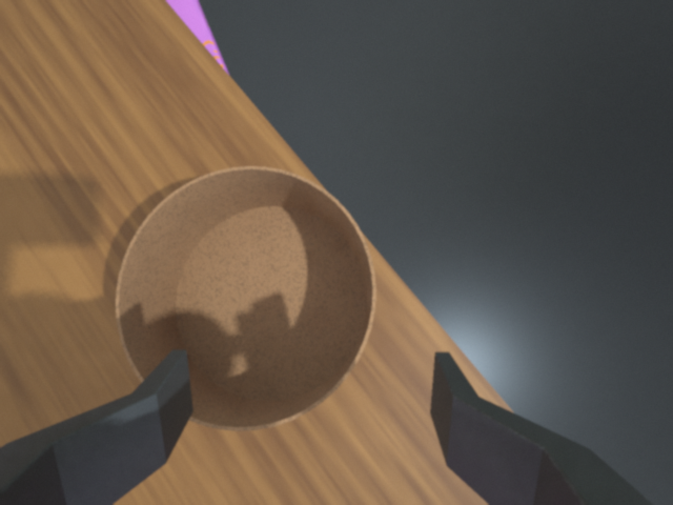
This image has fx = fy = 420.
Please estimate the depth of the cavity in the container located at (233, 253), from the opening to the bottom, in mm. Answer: 50 millimetres.
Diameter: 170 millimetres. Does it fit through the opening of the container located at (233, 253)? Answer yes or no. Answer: No.
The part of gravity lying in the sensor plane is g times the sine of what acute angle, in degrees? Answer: 11 deg.
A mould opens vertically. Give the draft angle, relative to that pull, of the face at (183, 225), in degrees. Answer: 2 deg.
